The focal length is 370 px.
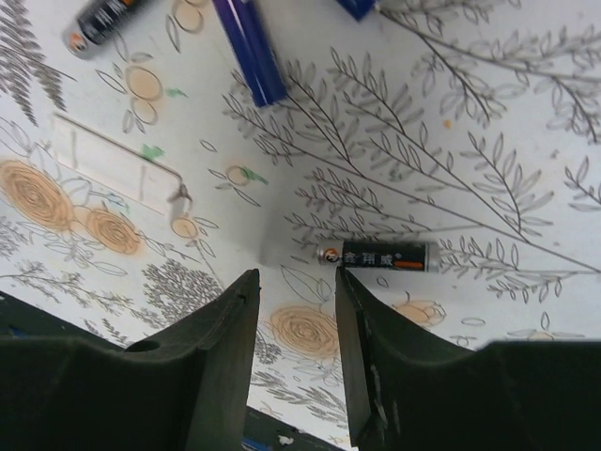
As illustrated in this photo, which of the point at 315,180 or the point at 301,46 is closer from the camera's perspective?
the point at 301,46

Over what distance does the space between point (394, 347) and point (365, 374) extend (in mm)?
13

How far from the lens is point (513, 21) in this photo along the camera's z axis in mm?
85

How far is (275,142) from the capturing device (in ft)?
0.399

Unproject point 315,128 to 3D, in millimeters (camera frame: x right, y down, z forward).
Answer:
(4, -31, 115)

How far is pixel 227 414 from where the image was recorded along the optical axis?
3.43 inches

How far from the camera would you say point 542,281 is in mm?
126

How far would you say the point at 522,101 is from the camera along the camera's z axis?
0.309ft

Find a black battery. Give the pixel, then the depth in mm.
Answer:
(380,255), 134 mm

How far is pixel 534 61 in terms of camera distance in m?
0.088

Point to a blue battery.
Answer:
(250,52)

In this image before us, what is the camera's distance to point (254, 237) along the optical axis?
0.496 ft

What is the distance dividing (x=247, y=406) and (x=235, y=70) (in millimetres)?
222

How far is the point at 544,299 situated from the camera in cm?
13.0

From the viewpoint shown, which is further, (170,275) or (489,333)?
(170,275)

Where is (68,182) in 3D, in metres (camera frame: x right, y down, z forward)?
(-0.104, -0.021, 0.163)

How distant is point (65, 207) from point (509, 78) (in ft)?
0.611

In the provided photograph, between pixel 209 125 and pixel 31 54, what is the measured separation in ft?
0.223

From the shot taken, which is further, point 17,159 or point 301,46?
point 17,159
